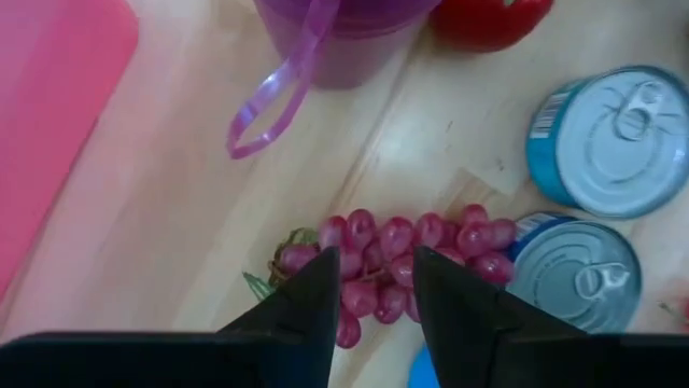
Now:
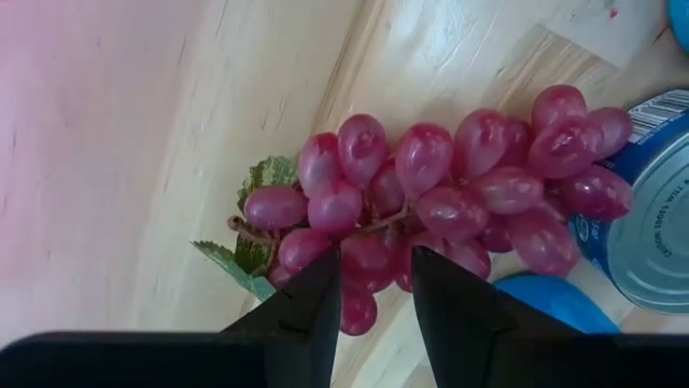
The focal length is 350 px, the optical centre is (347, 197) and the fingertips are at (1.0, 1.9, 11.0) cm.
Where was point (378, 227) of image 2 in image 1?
[366, 279]
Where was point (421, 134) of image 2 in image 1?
[396, 223]
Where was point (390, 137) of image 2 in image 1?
[375, 224]
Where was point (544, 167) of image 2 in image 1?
[464, 249]
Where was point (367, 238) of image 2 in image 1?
[360, 284]
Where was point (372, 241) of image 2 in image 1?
[362, 287]
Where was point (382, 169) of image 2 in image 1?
[372, 242]
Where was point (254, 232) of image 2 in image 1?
[282, 272]
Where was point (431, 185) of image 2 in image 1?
[399, 254]
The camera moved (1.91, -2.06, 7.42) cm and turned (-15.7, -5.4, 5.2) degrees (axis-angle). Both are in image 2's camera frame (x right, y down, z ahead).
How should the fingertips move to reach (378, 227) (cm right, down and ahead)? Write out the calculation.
In image 1: (366, 279)
Lens distortion: small
Without the rotation = (366, 279) rotated by (15.7, 5.4, -5.2) degrees = (402, 179)
Disparity in y = 179 - 227 = -48 px
Pixels from centre = 179 - 197 = -18 px
Depth = (focal length × move down - pixels from centre × move ahead) / disparity = (350 × (-2.06) - (-18) × 7.42) / (-48) = (-721 - (-133.56)) / (-48) = -587.44 / (-48) = 12.2 cm
Right of the camera = (x - centre x) × depth / focal length = (378 - 347) × 12.2 / 350 = 1.1 cm
Down from the camera = (y - centre y) × depth / focal length = (227 - 197) × 12.2 / 350 = 1.0 cm
From the fingertips = (right, down, depth) - fingertips = (1.1, 1.0, 12.2) - (1.0, 1.9, 11.0) = (0.1, -0.9, 1.2) cm
Between the fingers? maybe
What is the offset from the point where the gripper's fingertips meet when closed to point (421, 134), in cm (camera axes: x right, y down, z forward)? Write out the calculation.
In image 1: (396, 223)
Lens distortion: small
Without the rotation = (396, 223) rotated by (15.7, 5.4, -5.2) degrees = (429, 119)
Disparity in y = 119 - 134 = -15 px
Pixels from centre = 119 - 197 = -78 px
Depth = (focal length × move down - pixels from centre × move ahead) / disparity = (350 × (-2.06) - (-78) × 7.42) / (-15) = (-721 - (-578.76)) / (-15) = -142.24 / (-15) = 9.5 cm
Right of the camera = (x - centre x) × depth / focal length = (421 - 347) × 9.5 / 350 = 2.0 cm
Down from the camera = (y - centre y) × depth / focal length = (134 - 197) × 9.5 / 350 = -1.7 cm
From the fingertips = (right, down, depth) - fingertips = (2.0, -1.7, 9.5) - (1.0, 1.9, 11.0) = (1.0, -3.6, -1.5) cm
Between the fingers? no
